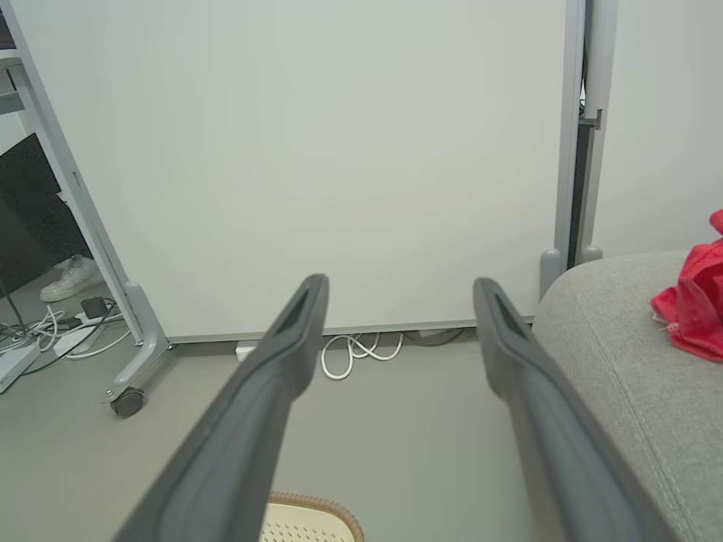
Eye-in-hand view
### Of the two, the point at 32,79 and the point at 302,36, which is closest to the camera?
the point at 302,36

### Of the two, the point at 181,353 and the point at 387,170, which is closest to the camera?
the point at 387,170

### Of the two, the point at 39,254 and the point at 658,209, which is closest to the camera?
the point at 658,209

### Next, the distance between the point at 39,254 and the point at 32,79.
42 inches

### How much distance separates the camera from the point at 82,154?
31 inches

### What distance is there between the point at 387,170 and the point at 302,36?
10 inches

